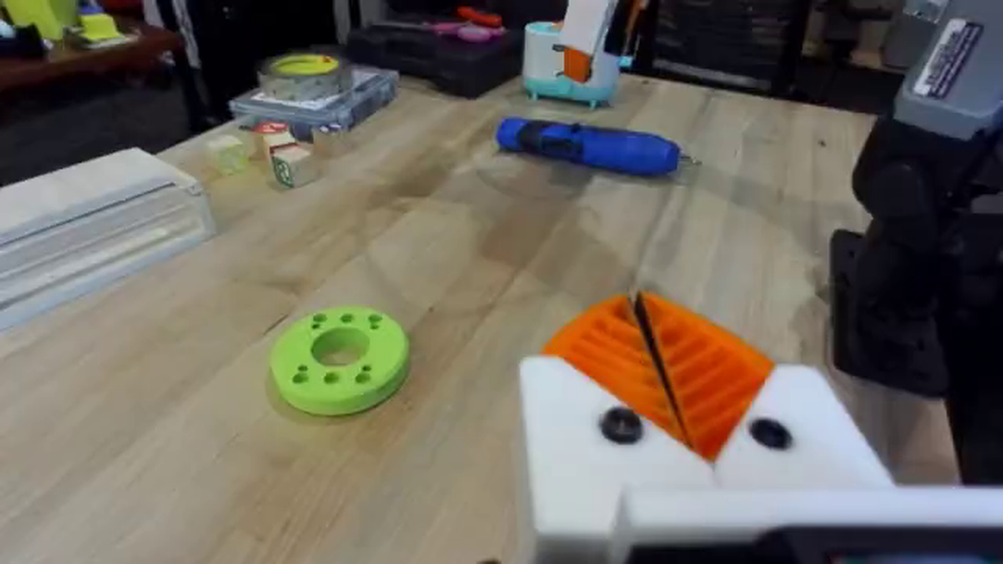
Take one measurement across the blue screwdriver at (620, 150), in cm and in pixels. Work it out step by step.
Actual size ~ 23.1 cm
Opposite edges: (497, 133), (691, 161)
Size in the image = sqrt((691 - 497)**2 + (161 - 133)**2) = 196 px
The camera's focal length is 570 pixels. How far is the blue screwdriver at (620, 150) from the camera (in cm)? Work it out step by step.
Distance = focal length * actual size / size in the image = 570 * 23.1 / 196 = 67.2 cm
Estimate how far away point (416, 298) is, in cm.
45.2
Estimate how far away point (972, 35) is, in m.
0.314
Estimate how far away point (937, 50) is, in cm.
32.9
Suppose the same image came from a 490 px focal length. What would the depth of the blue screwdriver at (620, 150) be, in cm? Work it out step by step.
Distance = focal length * actual size / size in the image = 490 * 23.1 / 196 = 57.8 cm
